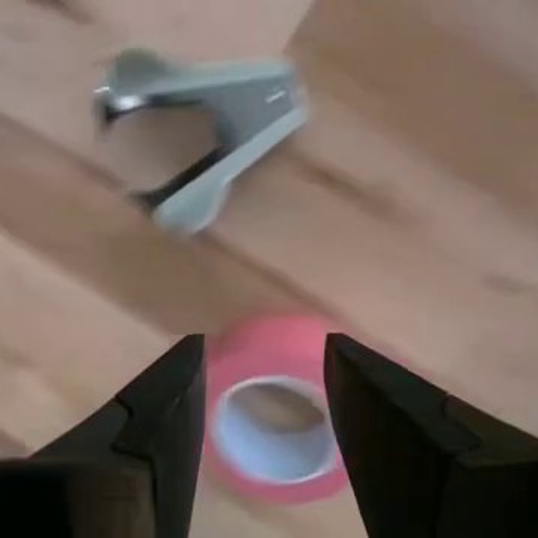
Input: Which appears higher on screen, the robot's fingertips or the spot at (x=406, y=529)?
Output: The robot's fingertips
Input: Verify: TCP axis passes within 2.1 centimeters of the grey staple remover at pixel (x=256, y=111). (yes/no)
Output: No
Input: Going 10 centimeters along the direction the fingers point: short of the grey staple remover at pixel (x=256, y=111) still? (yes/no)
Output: No
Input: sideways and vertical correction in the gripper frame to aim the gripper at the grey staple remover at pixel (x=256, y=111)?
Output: Left 0.1 centimeters, then up 4.9 centimeters
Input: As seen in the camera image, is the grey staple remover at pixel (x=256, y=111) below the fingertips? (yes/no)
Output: No
